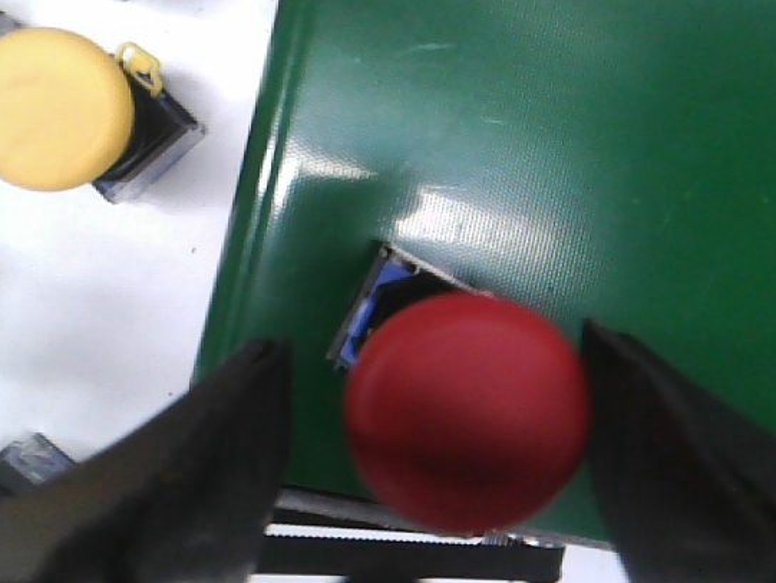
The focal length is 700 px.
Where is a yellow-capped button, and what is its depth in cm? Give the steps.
Position in the image: (53, 96)
Endpoints: (54, 29), (54, 190)
Span in the image = 190 - 29 = 161 px
Actual span ≈ 3.8 cm
Depth = focal length × actual span / span in the image = 700 × 3.8 / 161 = 16.5 cm
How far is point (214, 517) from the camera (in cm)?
8.7
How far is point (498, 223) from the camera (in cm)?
18.1
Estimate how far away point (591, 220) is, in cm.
18.4
